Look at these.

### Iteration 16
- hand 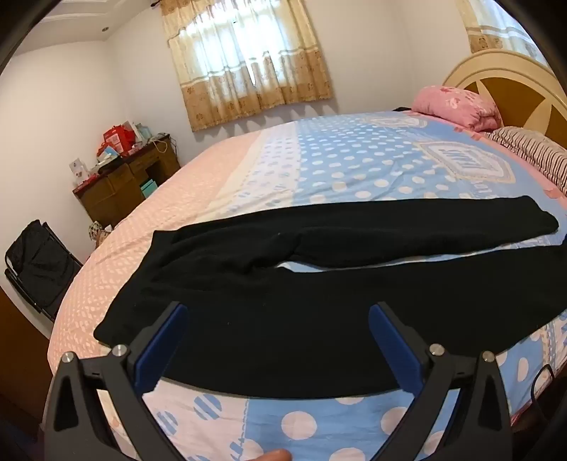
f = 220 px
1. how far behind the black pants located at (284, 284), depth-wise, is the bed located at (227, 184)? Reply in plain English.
The offset in depth of the bed located at (227, 184) relative to the black pants located at (284, 284) is 333 mm.
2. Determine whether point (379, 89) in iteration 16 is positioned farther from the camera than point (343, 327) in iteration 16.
Yes.

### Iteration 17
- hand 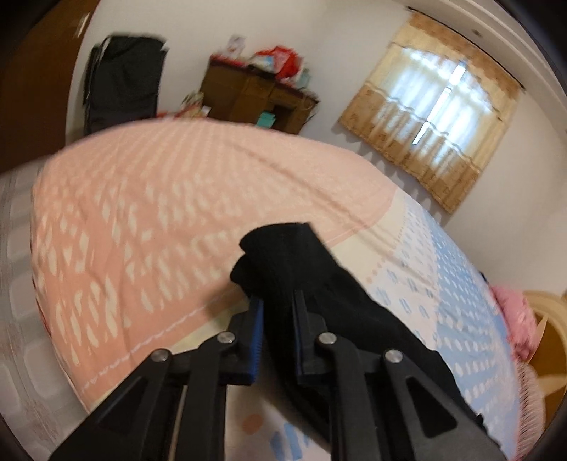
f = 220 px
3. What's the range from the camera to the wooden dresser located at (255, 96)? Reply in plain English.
The camera is separated from the wooden dresser located at (255, 96) by 1448 mm.
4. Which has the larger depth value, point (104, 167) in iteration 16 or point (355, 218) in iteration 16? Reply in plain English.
Of point (104, 167) in iteration 16 and point (355, 218) in iteration 16, the more distant from the viewpoint is point (104, 167) in iteration 16.

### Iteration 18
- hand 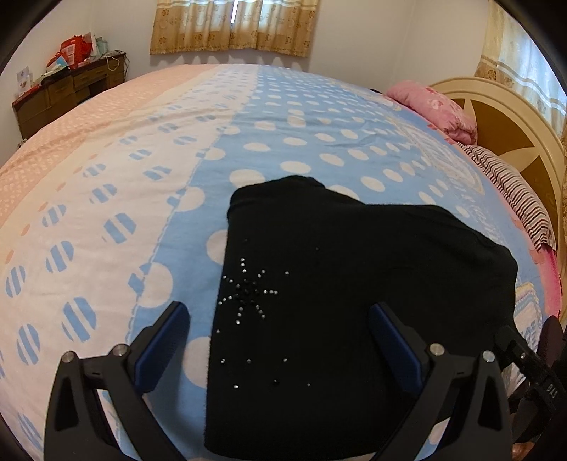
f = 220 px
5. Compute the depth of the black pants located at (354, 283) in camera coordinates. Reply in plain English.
The depth of the black pants located at (354, 283) is 114 mm.
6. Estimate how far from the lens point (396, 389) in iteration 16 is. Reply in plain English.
In camera coordinates, point (396, 389) in iteration 16 has a depth of 141 mm.
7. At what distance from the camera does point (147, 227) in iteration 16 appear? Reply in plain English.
Point (147, 227) in iteration 16 sits 482 mm from the camera.
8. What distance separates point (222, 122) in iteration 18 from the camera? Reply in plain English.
Point (222, 122) in iteration 18 sits 267 mm from the camera.
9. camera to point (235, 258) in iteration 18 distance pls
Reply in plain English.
The depth of point (235, 258) in iteration 18 is 120 mm.
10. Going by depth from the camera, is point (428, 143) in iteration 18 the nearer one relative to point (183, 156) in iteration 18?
No.
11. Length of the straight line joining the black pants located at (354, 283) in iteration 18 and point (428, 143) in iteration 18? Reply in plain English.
The 3D distance between the black pants located at (354, 283) in iteration 18 and point (428, 143) in iteration 18 comes to 597 mm.
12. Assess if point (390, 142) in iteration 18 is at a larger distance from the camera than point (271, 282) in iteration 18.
Yes.
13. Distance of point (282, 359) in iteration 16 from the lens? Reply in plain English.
The distance between the lens and point (282, 359) in iteration 16 is 182 mm.
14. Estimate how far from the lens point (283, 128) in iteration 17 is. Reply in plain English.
Measured from the camera, point (283, 128) in iteration 17 is 2047 mm away.
